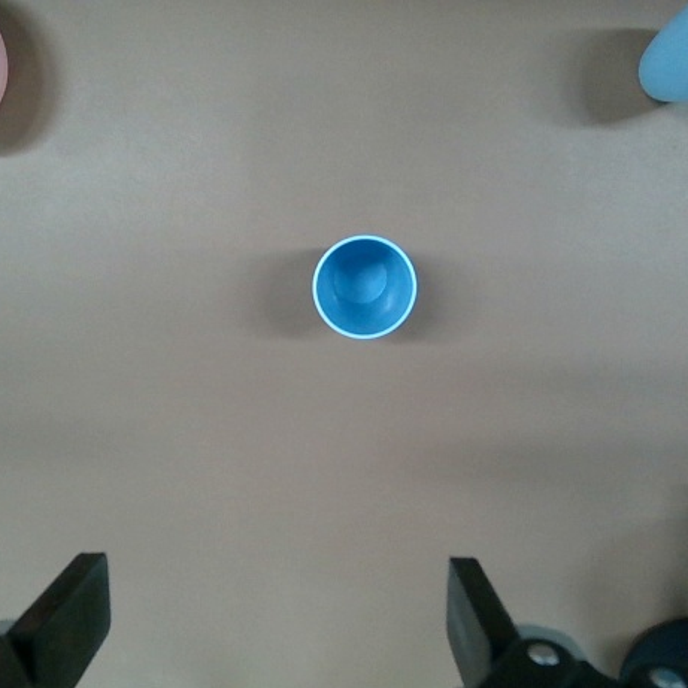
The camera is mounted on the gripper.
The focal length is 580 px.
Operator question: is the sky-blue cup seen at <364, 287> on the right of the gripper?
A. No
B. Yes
B. Yes
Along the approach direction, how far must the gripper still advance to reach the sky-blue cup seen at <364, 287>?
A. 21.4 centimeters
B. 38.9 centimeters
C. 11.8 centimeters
B. 38.9 centimeters
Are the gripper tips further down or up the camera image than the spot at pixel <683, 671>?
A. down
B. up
B. up
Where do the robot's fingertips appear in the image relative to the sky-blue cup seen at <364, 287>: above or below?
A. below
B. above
A. below
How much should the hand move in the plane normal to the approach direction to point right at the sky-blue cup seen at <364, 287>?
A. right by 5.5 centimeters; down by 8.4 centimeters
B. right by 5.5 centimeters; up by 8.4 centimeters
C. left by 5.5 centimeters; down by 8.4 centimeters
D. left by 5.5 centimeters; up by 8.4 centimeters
B. right by 5.5 centimeters; up by 8.4 centimeters
